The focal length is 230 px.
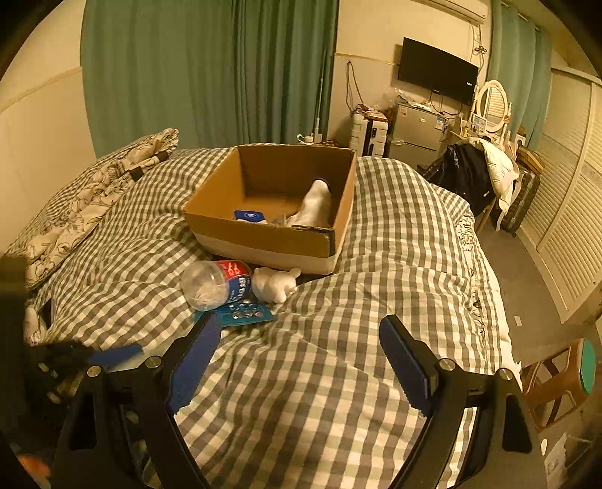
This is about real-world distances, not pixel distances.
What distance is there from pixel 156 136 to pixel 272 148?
0.433 meters

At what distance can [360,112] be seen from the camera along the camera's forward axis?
1553 mm

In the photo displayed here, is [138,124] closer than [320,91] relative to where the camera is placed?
Yes

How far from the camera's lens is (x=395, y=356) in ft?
0.283

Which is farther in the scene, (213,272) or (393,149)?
(393,149)

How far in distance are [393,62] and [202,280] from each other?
217.3cm

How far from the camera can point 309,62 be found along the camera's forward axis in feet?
5.146

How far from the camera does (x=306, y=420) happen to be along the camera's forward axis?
0.135 metres

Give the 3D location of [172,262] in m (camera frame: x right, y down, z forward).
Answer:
(-0.184, 0.015, 0.297)

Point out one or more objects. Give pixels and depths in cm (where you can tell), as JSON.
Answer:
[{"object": "open cardboard box", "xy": [263, 237], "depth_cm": 27.8}, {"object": "stool", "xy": [557, 380]}, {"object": "white plush toy", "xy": [274, 284], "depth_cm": 29.4}, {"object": "clear jar", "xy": [214, 286]}, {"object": "clothes-draped chair", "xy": [481, 176], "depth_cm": 82.3}, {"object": "checked duvet", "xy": [338, 376], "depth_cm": 16.6}]

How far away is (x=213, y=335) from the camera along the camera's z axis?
10.0cm

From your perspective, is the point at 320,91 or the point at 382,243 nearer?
the point at 382,243

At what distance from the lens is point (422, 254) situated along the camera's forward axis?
0.990 ft

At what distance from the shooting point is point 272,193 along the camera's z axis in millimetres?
457

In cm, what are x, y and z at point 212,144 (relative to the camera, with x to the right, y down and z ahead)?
(-75.6, -92.4, 174.4)

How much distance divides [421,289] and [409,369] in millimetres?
204

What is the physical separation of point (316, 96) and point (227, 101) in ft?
2.718

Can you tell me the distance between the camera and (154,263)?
279 mm
